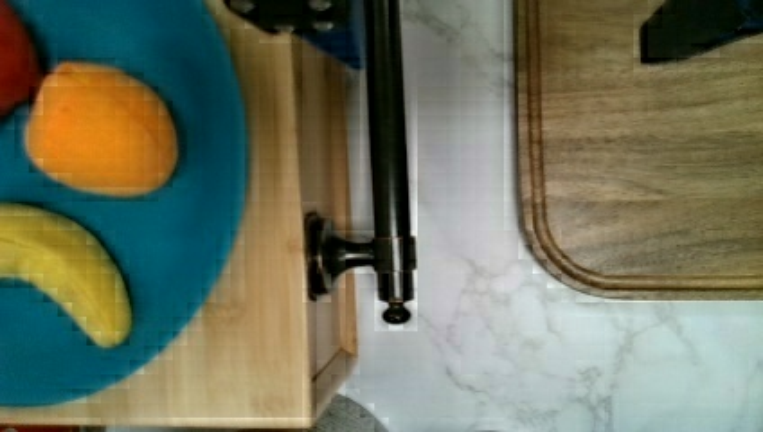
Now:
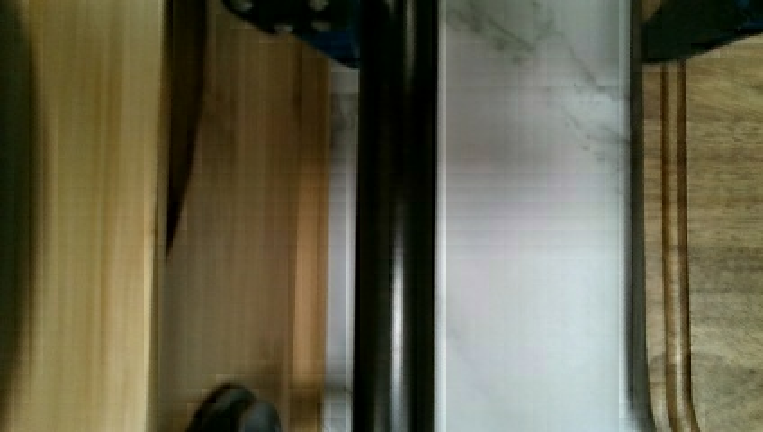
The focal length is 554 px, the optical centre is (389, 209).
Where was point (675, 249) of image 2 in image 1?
[536, 142]
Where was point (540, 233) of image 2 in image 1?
[467, 140]
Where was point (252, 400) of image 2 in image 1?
[324, 219]
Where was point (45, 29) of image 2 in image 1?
[240, 52]
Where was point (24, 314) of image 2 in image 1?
[245, 166]
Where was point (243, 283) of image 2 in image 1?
[314, 165]
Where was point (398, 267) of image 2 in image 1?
[389, 148]
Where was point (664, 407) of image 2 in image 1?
[532, 224]
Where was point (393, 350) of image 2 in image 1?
[389, 185]
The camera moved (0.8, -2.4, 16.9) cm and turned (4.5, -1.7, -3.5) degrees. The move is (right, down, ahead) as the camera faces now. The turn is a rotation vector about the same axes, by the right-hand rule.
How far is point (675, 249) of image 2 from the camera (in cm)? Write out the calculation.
In image 1: (536, 142)
Lens distortion: small
Without the rotation = (536, 142) rotated by (-4.5, 1.7, 3.5) degrees = (555, 195)
Disparity in x = 555 − 675 = -120 px
Pixels from centre = 555 − 389 = 166 px
Depth = (focal length × move right − pixels from centre × move ahead) ÷ disparity = (554 × 0.8 − 166 × 16.9) ÷ (-120) = (443.2 − 2805.4) ÷ (-120) = -2362.2 ÷ (-120) = 19.7 cm
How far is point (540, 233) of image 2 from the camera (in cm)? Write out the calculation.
In image 1: (467, 140)
Lens distortion: small
Without the rotation = (467, 140) rotated by (-4.5, 1.7, 3.5) degrees = (486, 189)
Disparity in x = 486 − 540 = -54 px
Pixels from centre = 486 − 389 = 97 px
Depth = (focal length × move right − pixels from centre × move ahead) ÷ disparity = (554 × 0.8 − 97 × 16.9) ÷ (-54) = (443.2 − 1639.3) ÷ (-54) = -1196.1 ÷ (-54) = 22.1 cm
